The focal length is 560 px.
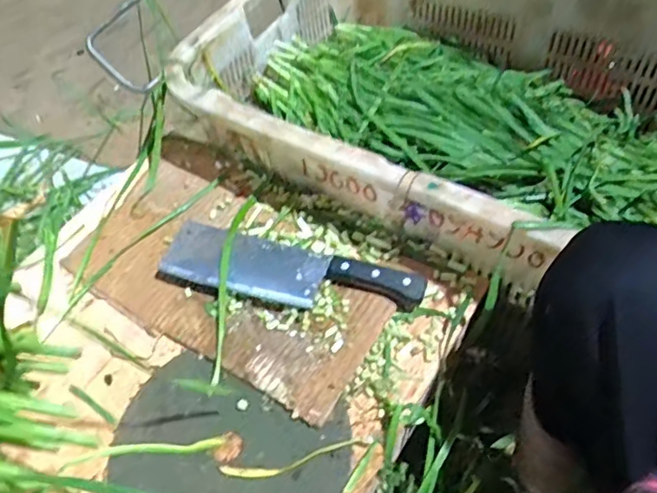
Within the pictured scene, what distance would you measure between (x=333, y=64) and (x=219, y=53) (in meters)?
0.15

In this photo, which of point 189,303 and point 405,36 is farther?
point 405,36

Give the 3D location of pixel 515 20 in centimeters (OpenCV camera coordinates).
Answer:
(26.6, -32.2, 79.8)

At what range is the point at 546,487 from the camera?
0.46 meters

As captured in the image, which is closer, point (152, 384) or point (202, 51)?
point (152, 384)

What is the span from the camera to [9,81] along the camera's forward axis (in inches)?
47.18

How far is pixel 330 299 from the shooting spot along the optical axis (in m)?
0.56

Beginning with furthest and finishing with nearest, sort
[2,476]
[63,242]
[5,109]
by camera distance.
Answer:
[5,109]
[63,242]
[2,476]

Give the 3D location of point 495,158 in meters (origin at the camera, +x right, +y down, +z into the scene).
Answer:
(0.194, -0.103, 0.653)

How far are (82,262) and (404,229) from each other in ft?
1.17

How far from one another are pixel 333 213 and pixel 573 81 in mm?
465

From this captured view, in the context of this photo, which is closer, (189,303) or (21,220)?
(189,303)

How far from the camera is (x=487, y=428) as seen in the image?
2.162 feet

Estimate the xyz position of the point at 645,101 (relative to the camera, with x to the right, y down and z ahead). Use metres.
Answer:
(0.441, -0.202, 0.780)

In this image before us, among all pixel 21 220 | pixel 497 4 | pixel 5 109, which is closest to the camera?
pixel 497 4

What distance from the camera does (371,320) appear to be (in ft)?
1.79

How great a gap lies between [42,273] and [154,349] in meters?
0.17

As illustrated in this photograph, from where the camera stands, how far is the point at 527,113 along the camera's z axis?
2.294 ft

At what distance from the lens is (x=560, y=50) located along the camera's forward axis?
795 mm

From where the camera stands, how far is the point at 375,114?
2.309 feet

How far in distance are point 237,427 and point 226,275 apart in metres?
0.15

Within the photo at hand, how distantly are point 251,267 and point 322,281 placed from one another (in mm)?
75

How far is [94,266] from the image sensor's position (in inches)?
24.25
